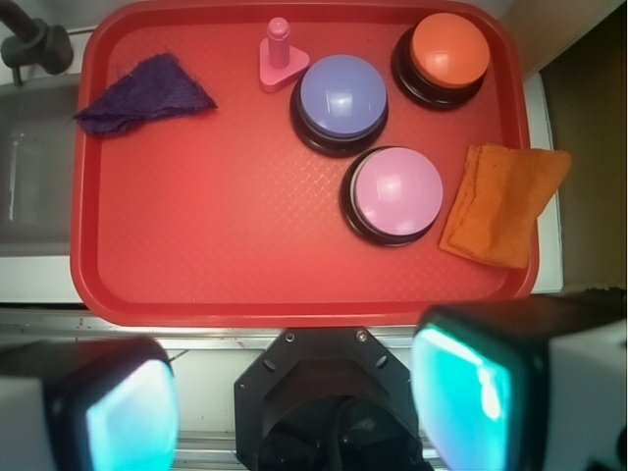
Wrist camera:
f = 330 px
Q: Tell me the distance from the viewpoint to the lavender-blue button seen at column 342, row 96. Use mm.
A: I'd say 260mm.
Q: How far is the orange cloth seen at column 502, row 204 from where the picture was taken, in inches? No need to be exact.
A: I'd estimate 11in.
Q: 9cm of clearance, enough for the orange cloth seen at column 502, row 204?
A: yes
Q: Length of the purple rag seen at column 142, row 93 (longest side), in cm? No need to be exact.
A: 10cm end to end.
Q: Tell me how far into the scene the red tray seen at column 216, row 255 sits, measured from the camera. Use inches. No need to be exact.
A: I'd say 11in.
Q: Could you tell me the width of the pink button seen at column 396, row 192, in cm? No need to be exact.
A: That'd be about 7cm.
